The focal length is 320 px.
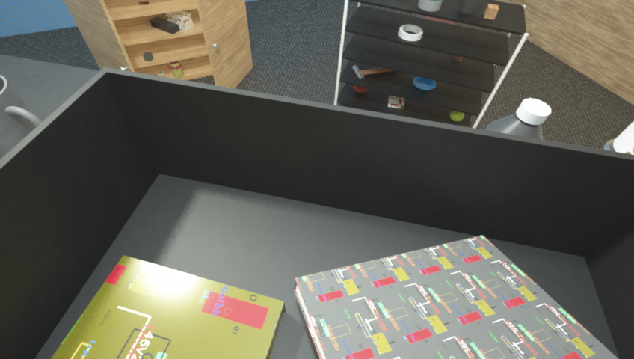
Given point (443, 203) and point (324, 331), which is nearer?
point (324, 331)

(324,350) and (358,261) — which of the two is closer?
(324,350)

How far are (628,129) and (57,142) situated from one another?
0.66 metres

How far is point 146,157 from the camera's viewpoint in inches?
17.15

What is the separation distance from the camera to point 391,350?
0.814 feet

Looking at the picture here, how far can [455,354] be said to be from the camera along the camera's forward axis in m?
0.25

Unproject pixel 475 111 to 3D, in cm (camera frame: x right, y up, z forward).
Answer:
(74.5, 32.2, 153.1)

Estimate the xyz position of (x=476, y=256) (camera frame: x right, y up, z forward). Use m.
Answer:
(0.170, -0.082, 0.346)

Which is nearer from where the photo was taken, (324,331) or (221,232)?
(324,331)

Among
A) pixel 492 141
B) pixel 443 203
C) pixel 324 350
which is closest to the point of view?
pixel 324 350

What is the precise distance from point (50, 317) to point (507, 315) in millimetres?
441

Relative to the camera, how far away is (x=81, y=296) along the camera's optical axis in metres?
0.36

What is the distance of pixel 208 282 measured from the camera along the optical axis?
0.34m

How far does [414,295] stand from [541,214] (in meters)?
0.20

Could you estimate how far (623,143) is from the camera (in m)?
0.43

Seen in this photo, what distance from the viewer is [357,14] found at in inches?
60.32

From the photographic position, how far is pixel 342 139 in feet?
1.14

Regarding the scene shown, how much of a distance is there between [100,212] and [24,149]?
0.12m

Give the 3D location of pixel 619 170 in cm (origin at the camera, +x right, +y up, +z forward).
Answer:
(28.4, 0.9, 30.5)

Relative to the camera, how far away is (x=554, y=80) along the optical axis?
2.21m

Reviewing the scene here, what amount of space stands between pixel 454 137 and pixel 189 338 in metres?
0.32

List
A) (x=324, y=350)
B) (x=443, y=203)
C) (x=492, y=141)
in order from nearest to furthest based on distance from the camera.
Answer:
(x=324, y=350)
(x=492, y=141)
(x=443, y=203)

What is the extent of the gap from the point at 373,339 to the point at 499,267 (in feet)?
0.56
